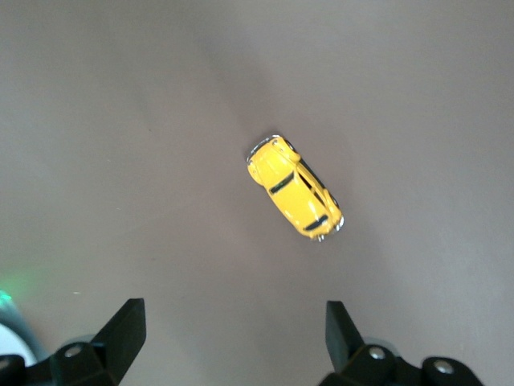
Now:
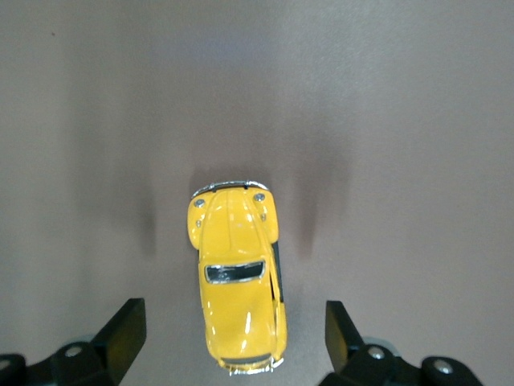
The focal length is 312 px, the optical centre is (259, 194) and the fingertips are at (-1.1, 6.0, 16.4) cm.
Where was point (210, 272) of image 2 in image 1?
[271, 190]
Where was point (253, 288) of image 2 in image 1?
[294, 186]
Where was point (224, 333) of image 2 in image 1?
[295, 214]
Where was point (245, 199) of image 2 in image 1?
[270, 148]
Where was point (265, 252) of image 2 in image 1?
[292, 166]
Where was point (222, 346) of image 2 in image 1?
[299, 221]
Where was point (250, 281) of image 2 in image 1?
[290, 183]
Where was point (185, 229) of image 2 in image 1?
[252, 178]
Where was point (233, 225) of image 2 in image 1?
[270, 163]
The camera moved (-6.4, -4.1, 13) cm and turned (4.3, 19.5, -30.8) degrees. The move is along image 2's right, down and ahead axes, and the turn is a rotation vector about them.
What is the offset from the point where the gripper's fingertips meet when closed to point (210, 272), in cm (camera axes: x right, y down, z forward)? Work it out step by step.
In image 1: (271, 190)
Lens distortion: small
Without the rotation = (271, 190) rotated by (-4.3, -19.5, 30.8) degrees = (161, 191)
Shift in y = 191 − 272 = -81 px
Pixels from centre = 191 − 194 = -3 px
Depth = (focal length × move down − pixels from centre × move ahead) / shift = (312 × (-4.1) − (-3) × 13) / (-81) = (-1279.2 − (-39)) / (-81) = -1240.2 / (-81) = 15.3 cm
Right of the camera = (x − centre x) × depth / focal length = (210 − 259) × 15.3 / 312 = -2.4 cm
Down from the camera = (y − centre y) × depth / focal length = (272 − 194) × 15.3 / 312 = 3.8 cm
From the fingertips = (right, down, depth) − fingertips = (-2.4, 3.8, 15.3) − (-1.1, 6.0, 16.4) = (-1.3, -2.2, -1.1) cm
Would the fingertips close on that exact spot? no
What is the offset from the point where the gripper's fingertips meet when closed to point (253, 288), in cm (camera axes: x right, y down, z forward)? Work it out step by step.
In image 1: (294, 186)
Lens distortion: small
Without the rotation = (294, 186) rotated by (-4.3, -19.5, 30.8) degrees = (184, 200)
Shift in y = 200 − 288 = -88 px
Pixels from centre = 200 − 194 = 6 px
Depth = (focal length × move down − pixels from centre × move ahead) / shift = (312 × (-4.1) − 6 × 13) / (-88) = (-1279.2 − 78) / (-88) = -1357.2 / (-88) = 15.4 cm
Right of the camera = (x − centre x) × depth / focal length = (253 − 259) × 15.4 / 312 = -0.3 cm
Down from the camera = (y − centre y) × depth / focal length = (288 − 194) × 15.4 / 312 = 4.6 cm
From the fingertips = (right, down, depth) − fingertips = (-0.3, 4.6, 15.4) − (-1.1, 6.0, 16.4) = (0.8, -1.4, -1.0) cm
Would the fingertips close on that exact spot? maybe
